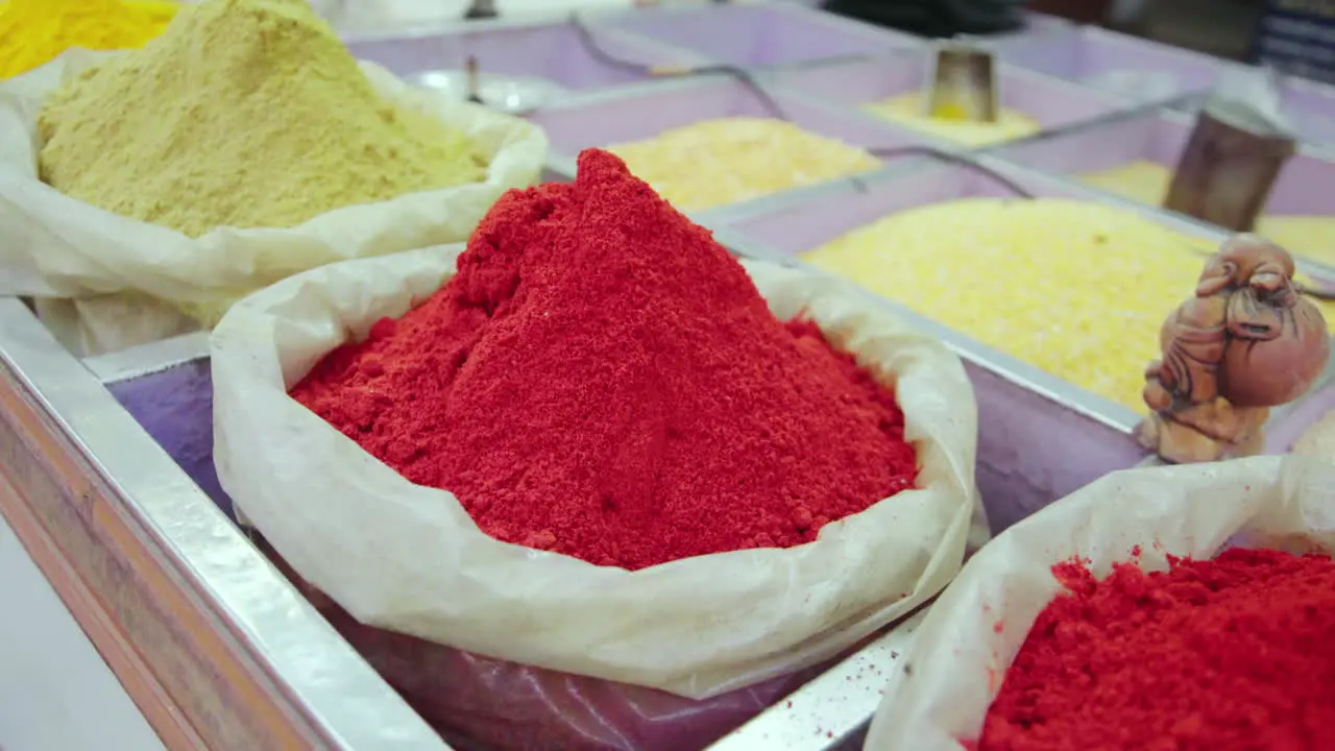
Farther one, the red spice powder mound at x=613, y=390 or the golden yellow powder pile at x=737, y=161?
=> The golden yellow powder pile is further.
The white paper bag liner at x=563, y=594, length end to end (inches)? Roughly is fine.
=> I'd guess 15 inches.
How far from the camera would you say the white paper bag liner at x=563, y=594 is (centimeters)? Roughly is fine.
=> Somewhere near 65 centimeters.
